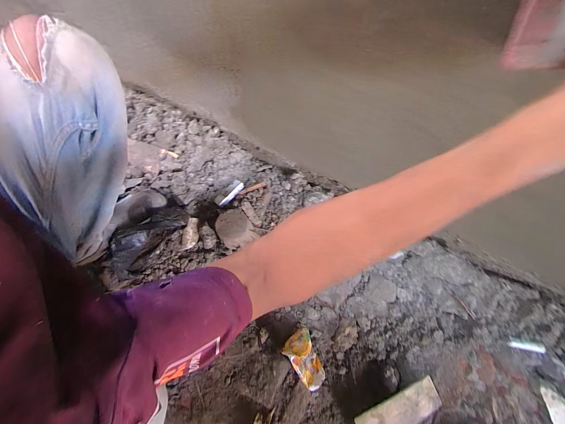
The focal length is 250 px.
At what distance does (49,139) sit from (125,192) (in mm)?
324

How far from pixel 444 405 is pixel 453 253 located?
337mm

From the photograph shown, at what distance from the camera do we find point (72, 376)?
0.153 meters

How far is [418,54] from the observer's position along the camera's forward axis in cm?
24.3

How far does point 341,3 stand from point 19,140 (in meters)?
0.426

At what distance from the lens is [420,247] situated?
1.988ft

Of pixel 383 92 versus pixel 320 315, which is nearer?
pixel 383 92

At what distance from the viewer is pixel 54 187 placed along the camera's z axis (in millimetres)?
383

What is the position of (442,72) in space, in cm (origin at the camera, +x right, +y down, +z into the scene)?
(15.7, -13.6, 24.8)

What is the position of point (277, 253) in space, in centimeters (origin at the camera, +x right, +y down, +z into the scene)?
(-0.5, 3.8, 23.2)

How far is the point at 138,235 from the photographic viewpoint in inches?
22.11

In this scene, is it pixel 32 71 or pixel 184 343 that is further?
pixel 32 71

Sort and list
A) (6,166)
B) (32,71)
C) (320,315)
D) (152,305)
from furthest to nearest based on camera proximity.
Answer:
1. (320,315)
2. (6,166)
3. (32,71)
4. (152,305)

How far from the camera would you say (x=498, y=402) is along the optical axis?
22.62 inches

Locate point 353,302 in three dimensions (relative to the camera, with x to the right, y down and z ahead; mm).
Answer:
(171, 220, 615)

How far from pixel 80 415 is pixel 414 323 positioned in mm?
643

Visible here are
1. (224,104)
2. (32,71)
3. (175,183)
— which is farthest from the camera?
(175,183)

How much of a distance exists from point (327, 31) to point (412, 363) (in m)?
0.679

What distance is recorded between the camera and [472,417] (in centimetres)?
56.2

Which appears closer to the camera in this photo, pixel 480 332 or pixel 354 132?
pixel 354 132

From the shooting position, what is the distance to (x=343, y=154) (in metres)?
0.451

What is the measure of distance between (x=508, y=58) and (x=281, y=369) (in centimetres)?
61.6

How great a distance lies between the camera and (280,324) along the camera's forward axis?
578 mm
